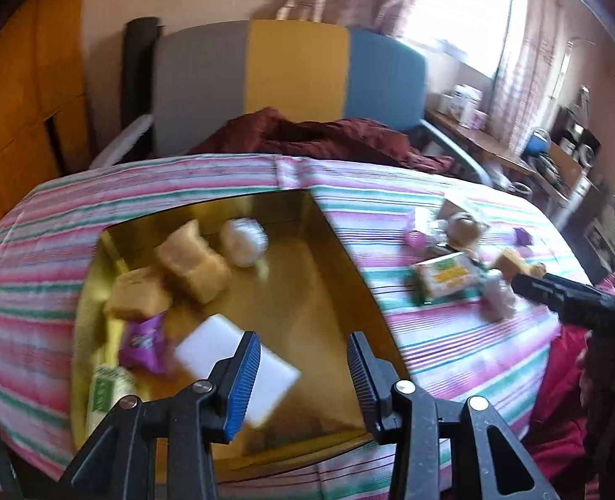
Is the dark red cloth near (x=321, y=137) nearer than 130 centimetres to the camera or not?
Yep
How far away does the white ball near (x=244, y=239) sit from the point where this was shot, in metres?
0.27
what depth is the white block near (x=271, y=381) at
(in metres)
0.18
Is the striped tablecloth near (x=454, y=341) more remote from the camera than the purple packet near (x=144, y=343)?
Yep
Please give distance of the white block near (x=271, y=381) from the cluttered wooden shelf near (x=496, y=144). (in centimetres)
155
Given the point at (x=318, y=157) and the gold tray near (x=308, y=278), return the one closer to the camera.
gold tray near (x=308, y=278)
